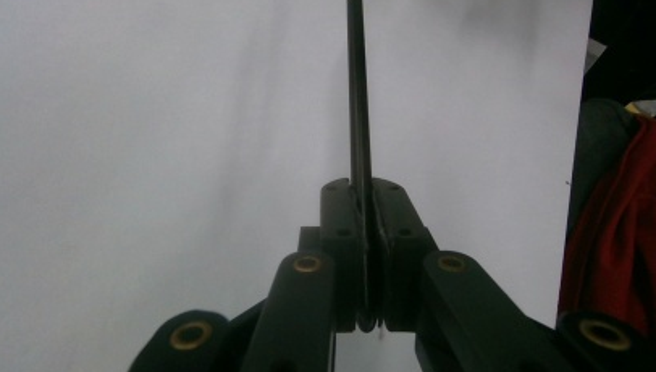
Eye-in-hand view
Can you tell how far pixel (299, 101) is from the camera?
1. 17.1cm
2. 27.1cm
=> 1
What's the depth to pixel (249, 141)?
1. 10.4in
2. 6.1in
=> 2
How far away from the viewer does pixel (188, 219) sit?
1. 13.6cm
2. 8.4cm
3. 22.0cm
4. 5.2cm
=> 1
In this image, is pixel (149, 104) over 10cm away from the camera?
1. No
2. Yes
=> 2
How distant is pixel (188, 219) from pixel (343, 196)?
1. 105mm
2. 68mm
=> 2
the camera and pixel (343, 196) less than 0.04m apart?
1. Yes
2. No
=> 2
